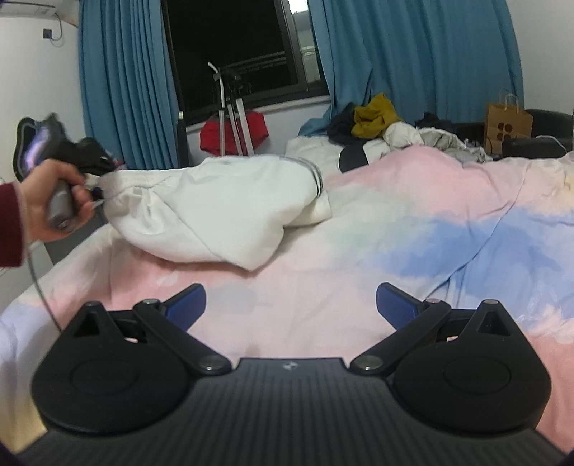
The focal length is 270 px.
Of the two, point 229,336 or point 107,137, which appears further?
point 107,137

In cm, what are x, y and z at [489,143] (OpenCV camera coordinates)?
(119.1, -48.9, 123.5)

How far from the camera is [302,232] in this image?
1.360 feet

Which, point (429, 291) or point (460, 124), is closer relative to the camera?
point (429, 291)

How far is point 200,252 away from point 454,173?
474 mm

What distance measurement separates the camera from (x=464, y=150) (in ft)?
3.32

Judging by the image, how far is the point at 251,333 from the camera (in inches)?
9.29

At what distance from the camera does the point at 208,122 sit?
4.611ft

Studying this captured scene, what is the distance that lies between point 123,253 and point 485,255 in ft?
1.96

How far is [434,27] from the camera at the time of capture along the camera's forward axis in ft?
3.77

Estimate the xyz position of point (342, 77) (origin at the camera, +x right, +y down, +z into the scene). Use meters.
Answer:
(0.279, -0.821, 1.320)

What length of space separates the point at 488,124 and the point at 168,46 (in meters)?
2.21

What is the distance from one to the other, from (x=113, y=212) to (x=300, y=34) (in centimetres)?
168.3

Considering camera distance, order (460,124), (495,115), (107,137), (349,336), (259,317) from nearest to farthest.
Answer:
(349,336) < (259,317) < (495,115) < (460,124) < (107,137)

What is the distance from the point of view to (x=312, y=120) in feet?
4.54

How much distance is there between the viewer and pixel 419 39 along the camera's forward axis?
122.9cm

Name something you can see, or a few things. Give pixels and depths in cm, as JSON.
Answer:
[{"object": "white garment", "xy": [214, 215], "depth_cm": 38.0}, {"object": "bed", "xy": [395, 230], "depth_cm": 36.0}]

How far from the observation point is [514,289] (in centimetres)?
20.1
